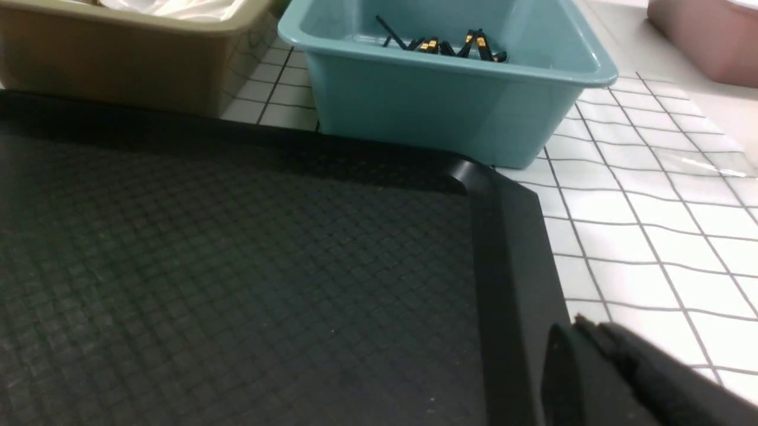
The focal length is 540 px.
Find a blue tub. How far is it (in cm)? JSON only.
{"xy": [444, 100], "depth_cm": 38.1}
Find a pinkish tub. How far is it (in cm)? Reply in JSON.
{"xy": [704, 35], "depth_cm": 63.0}
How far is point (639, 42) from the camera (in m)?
0.706
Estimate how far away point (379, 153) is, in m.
0.410
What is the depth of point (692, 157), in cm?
47.3
